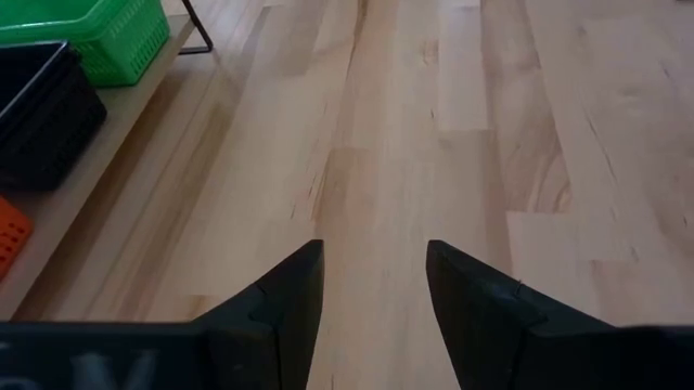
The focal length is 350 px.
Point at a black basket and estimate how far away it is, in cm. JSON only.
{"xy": [51, 107], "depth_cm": 26.0}
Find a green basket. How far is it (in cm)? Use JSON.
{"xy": [114, 30], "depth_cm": 31.5}
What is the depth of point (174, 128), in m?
0.369
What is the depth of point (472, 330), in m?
0.077
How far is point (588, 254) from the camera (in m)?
0.229
